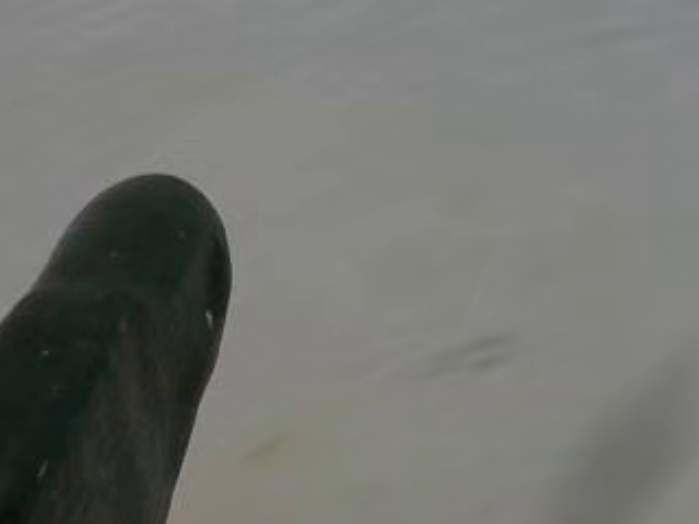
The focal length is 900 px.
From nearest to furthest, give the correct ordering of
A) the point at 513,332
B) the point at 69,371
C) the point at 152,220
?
the point at 69,371 < the point at 152,220 < the point at 513,332

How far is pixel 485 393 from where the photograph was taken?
29.9 centimetres

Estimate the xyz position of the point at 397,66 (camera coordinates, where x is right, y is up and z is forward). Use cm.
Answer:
(1.2, 4.8, 21.9)

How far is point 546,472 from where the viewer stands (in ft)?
1.087

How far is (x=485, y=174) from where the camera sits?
0.798ft

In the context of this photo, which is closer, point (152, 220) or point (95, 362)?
point (95, 362)

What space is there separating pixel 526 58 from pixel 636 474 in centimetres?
19.0

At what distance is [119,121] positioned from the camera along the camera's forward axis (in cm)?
21.6

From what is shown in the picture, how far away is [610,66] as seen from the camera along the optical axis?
0.227 meters

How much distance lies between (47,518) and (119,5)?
15.6 centimetres

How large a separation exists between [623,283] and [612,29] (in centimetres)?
8.9

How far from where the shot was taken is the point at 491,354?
0.945 ft

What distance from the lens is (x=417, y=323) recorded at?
274 millimetres

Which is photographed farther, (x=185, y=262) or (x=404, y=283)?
(x=404, y=283)

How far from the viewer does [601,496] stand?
346 mm

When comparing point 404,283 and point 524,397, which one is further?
point 524,397

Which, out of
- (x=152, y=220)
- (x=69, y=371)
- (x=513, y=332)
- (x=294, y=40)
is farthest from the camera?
(x=513, y=332)

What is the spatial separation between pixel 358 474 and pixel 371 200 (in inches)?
4.49

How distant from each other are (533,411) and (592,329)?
3.9cm

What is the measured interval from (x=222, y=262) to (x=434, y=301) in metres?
0.174

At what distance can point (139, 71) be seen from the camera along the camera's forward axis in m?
0.209

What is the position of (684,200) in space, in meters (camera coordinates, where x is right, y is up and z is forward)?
(0.101, 0.019, 0.260)

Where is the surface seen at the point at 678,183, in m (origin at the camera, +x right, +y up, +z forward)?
(0.097, 0.023, 0.255)
